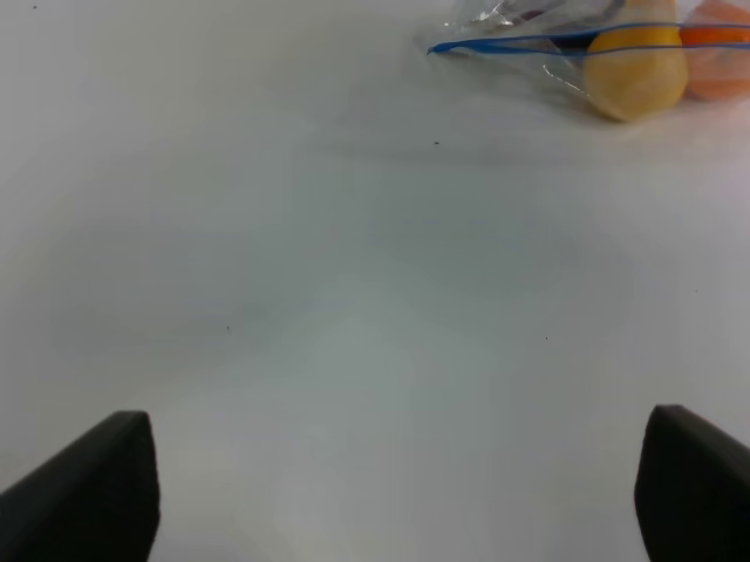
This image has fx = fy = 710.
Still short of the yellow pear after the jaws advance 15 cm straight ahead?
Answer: Yes.
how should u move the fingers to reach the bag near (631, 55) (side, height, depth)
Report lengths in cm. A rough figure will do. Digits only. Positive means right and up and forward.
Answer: 15, 3, 36
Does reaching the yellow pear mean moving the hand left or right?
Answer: right
